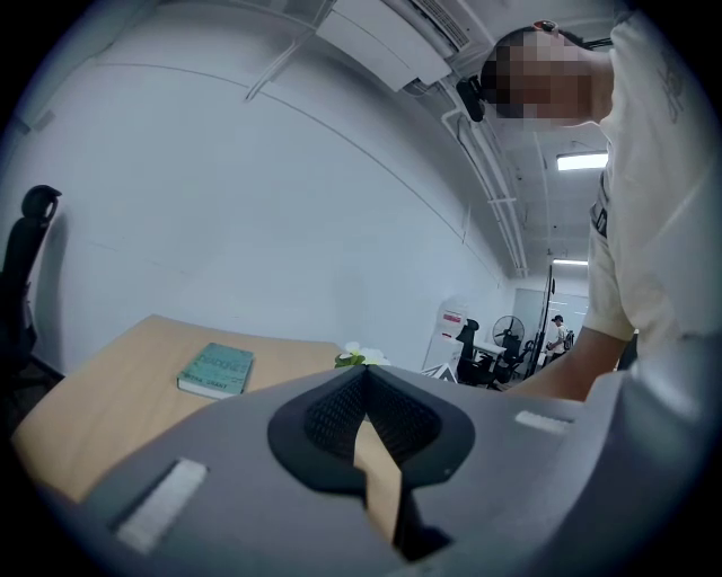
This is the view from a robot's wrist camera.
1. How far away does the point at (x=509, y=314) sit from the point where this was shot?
The distance from the camera to the point at (x=509, y=314) is 400.0 cm.
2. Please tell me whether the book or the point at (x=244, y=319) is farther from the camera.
Depth comparison of the book and the point at (x=244, y=319): the farther is the point at (x=244, y=319).
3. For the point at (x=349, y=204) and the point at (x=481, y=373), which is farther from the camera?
Checking the point at (x=349, y=204) against the point at (x=481, y=373), the farther from the camera turns out to be the point at (x=481, y=373).
